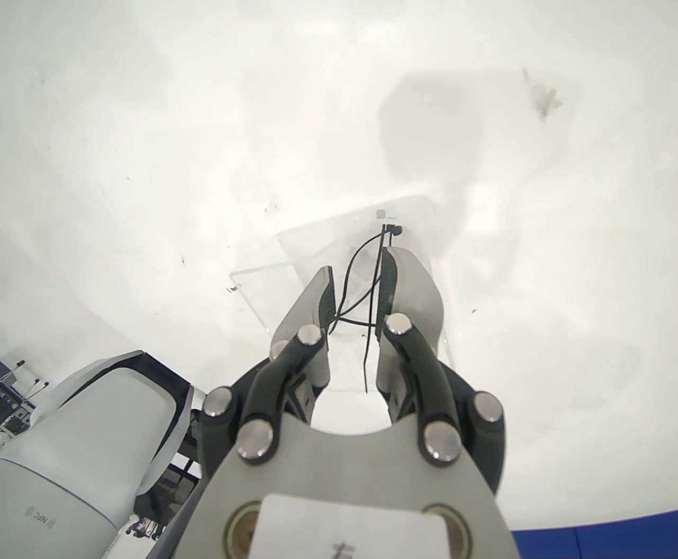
> How far does the camera sit from the spot at x=190, y=87?
4.6 inches
> Along the viewing direction, how far away is the spot at x=94, y=435?
13.1 inches
> From the camera, how far is the spot at x=136, y=61?
4.6 inches
> Where along the depth axis is the spot at x=501, y=101, counting from the camera?
3.7 inches
> Is the spot at x=505, y=322 less than 10 inches away from where the picture was taken?
Yes
> What's the as-the-crow-flies distance from the spot at x=627, y=349 to the spot at x=190, y=87?
10.6 inches
> Which lies at a shorter distance from the camera: the spot at x=223, y=84 or the spot at x=627, y=349?
The spot at x=223, y=84
